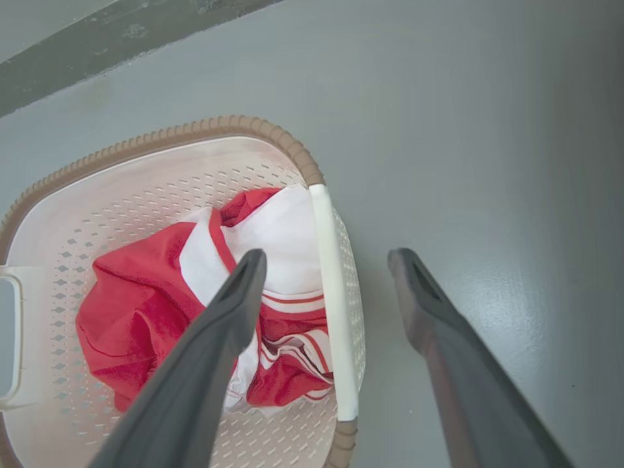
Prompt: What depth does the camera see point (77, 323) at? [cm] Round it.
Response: Close to 29 centimetres.

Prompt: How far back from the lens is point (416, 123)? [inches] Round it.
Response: 11 inches from the camera.

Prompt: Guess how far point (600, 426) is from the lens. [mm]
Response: Somewhere near 211 millimetres.

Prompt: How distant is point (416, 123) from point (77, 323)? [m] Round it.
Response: Around 0.36 metres.

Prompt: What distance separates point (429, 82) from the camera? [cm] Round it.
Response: Roughly 29 centimetres.

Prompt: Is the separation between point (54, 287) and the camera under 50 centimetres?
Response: Yes.

